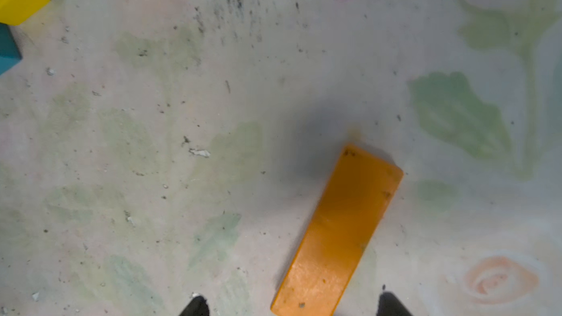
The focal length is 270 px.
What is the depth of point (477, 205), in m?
0.13
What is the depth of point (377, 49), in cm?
12.9
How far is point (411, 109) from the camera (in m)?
0.13
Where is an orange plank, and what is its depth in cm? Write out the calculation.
Pixel: (364, 180)
Edges: (308, 227), (362, 254)
Size in pixels = √((362 - 308)² + (254 - 227)²) = 60 px
Real size ≈ 2.7 cm
Distance from the camera = focal length · real size / size in pixels = 270 · 2.7 / 60 = 12.2 cm
